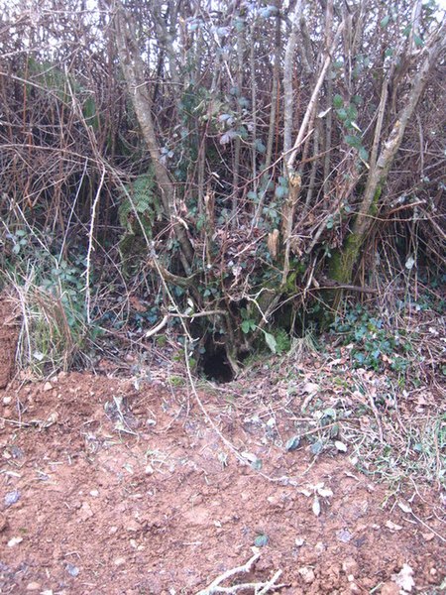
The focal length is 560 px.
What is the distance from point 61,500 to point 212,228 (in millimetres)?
1957

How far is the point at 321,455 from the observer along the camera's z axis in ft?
10.8

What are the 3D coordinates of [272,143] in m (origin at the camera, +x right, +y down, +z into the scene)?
(0.35, -1.10, 3.97)

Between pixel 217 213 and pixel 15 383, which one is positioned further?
pixel 217 213

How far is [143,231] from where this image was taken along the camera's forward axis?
3.97 m

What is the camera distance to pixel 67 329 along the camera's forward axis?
3.68 m

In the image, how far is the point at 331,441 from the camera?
3377mm

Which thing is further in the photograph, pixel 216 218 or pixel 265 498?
pixel 216 218

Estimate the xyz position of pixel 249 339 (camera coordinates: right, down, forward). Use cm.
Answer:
(20, 33, 432)

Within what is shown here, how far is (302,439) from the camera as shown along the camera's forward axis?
338 centimetres

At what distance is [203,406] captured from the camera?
362 centimetres

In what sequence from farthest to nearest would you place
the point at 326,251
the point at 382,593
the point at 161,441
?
the point at 326,251
the point at 161,441
the point at 382,593

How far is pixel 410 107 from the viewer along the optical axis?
11.9 ft

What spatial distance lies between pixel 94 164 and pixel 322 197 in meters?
1.81

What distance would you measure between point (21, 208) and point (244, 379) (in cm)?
220

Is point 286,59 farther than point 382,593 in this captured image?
Yes

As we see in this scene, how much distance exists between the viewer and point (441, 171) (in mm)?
4316

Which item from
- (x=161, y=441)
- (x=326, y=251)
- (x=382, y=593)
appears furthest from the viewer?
(x=326, y=251)

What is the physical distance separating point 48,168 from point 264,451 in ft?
8.87

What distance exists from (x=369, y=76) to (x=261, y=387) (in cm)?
233

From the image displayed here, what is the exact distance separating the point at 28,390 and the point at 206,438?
1169 millimetres

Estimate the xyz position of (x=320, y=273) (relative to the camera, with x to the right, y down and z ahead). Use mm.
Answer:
(734, -182, 4188)

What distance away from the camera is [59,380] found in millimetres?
3576
